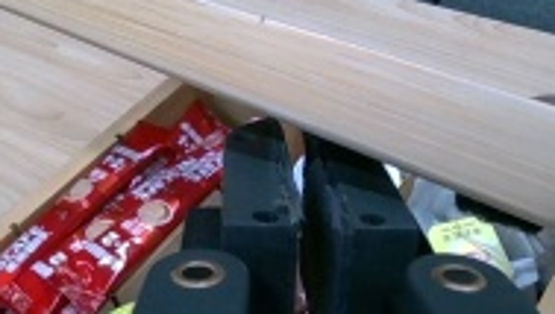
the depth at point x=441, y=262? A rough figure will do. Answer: Roughly 8 centimetres from the viewpoint.
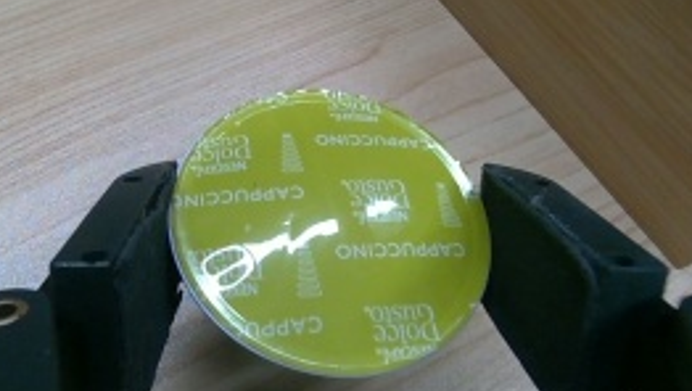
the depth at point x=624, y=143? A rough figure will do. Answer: Roughly 15 centimetres from the viewpoint.
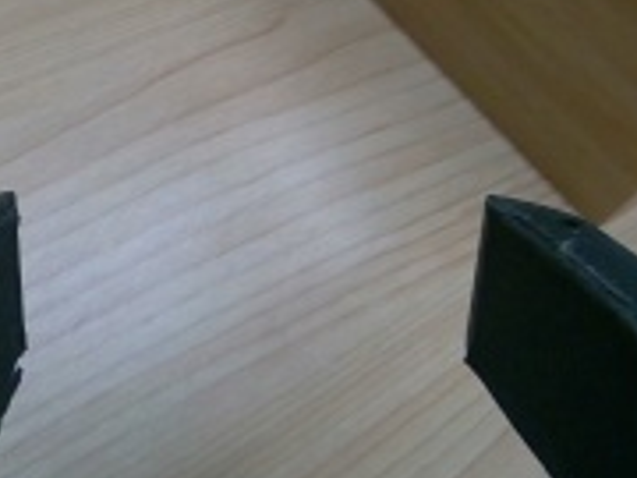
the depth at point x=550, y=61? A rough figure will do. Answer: Roughly 19 centimetres from the viewpoint.
